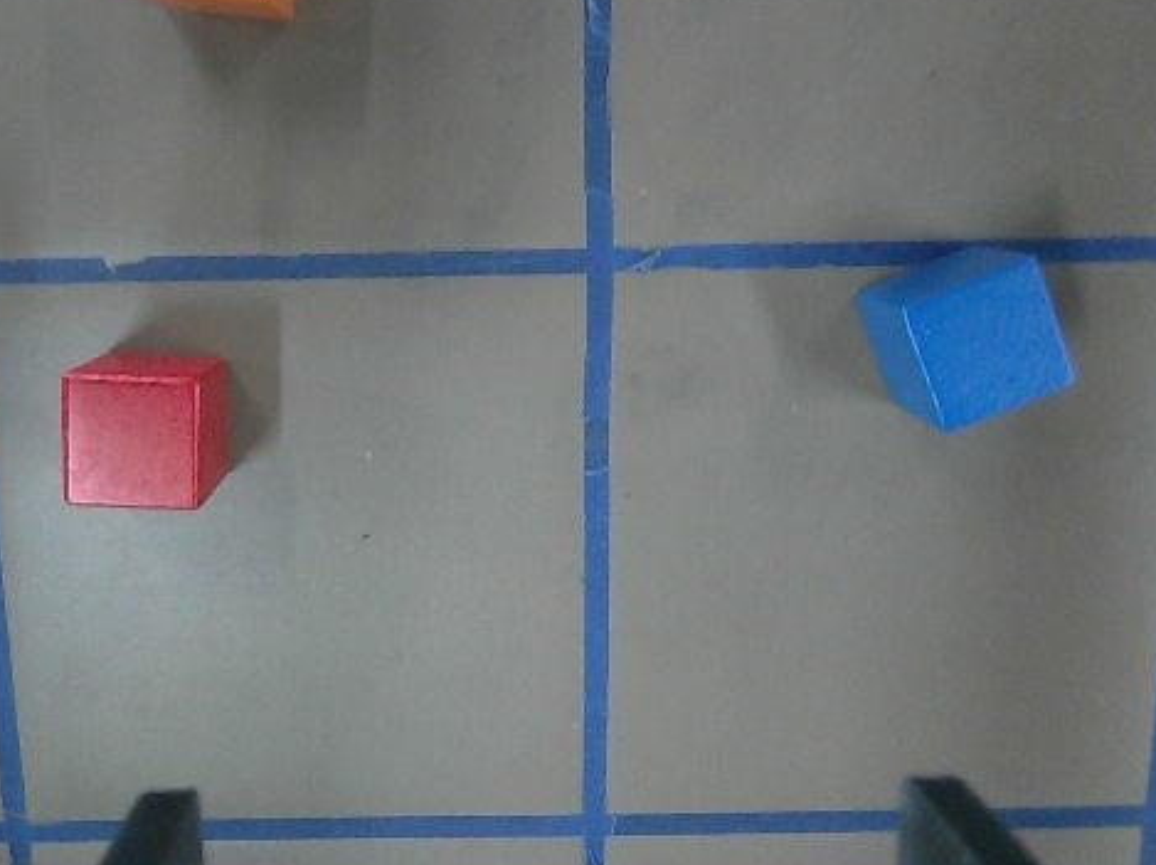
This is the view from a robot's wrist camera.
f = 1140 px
- Where would you grab the blue block at [964, 328], its left or right side, to pull it in toward the middle of the image?
= left
- When the wrist drifts left in the image from above the blue block at [964, 328], is it going away from or toward the red block at [144, 415]?
= toward
